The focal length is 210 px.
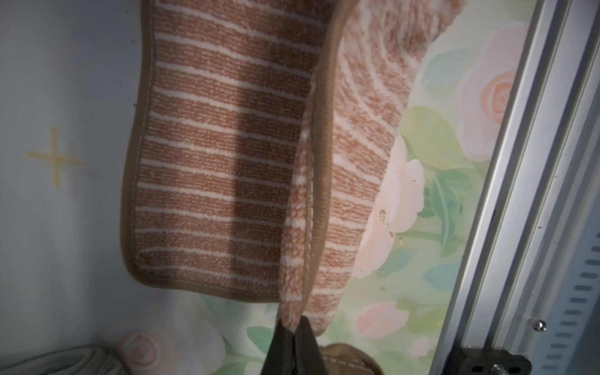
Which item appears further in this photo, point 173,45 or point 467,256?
point 467,256

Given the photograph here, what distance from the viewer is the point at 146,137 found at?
124 millimetres

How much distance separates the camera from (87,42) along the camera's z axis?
0.114 m

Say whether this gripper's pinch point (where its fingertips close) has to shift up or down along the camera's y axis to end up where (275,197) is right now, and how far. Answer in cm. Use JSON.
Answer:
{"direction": "up", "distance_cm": 4.9}

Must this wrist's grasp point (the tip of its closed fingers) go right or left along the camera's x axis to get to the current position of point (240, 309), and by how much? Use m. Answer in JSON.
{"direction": "left", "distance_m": 0.041}

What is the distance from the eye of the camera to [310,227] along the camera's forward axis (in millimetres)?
87

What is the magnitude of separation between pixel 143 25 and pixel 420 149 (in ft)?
0.587

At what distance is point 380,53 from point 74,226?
0.652ft

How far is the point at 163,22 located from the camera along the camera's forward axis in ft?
0.371

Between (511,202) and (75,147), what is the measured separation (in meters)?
0.296

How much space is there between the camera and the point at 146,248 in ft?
0.448

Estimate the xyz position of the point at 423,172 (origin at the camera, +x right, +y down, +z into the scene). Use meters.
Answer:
(0.089, -0.015, 0.145)

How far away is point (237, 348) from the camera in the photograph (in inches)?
6.43

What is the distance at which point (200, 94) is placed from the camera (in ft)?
0.397

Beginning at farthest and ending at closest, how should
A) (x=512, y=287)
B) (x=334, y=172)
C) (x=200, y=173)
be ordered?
(x=512, y=287) > (x=200, y=173) > (x=334, y=172)

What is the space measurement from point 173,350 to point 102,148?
0.466 ft

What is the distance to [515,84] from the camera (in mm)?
138

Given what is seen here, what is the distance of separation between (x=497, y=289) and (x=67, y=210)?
32.0 cm

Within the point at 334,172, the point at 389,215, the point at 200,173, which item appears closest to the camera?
the point at 334,172

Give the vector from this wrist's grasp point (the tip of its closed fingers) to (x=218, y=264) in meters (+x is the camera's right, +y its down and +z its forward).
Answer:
(-0.053, -0.006, 0.049)

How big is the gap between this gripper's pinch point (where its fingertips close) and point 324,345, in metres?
0.098

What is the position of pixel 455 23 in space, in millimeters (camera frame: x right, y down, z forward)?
(97, -97, 127)

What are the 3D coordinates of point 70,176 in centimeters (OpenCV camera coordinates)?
(-13.7, -1.1, 12.7)

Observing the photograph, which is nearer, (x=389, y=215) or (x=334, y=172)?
(x=334, y=172)

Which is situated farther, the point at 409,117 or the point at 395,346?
the point at 395,346

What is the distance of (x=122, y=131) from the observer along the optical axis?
124mm

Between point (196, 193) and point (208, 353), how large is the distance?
0.393 ft
